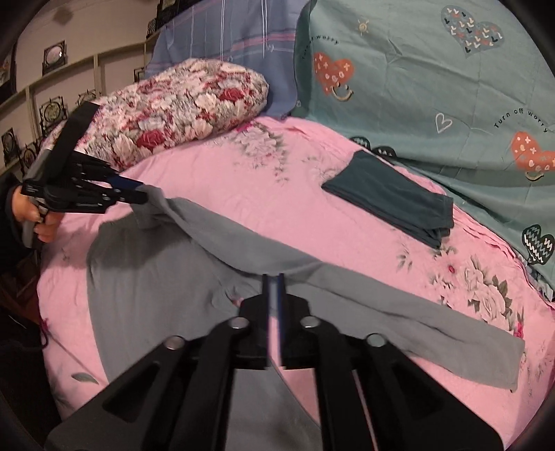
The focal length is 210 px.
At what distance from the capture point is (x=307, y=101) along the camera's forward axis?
61.6 centimetres

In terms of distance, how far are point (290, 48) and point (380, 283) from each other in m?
0.640

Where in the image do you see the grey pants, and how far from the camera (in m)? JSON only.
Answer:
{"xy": [207, 250], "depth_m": 0.252}

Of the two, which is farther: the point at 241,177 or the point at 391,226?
the point at 241,177

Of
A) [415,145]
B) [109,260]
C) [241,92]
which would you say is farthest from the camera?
[241,92]

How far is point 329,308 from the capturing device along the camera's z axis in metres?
0.212

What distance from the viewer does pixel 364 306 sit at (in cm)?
21.3

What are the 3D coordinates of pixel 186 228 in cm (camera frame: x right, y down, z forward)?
(-11.1, 0.2, 25.5)

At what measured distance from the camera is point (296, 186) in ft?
1.296

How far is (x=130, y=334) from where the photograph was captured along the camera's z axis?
6.70 inches

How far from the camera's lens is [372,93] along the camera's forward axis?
0.429 m

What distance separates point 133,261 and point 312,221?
0.271 meters

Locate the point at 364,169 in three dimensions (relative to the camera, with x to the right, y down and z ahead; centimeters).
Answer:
(18.4, -11.6, 39.7)

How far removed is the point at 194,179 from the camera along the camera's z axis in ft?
1.323

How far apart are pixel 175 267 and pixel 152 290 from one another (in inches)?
1.67

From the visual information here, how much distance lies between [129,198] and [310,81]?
0.623 meters

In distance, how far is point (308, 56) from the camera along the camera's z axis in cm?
49.7

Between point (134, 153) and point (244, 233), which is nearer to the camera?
point (244, 233)
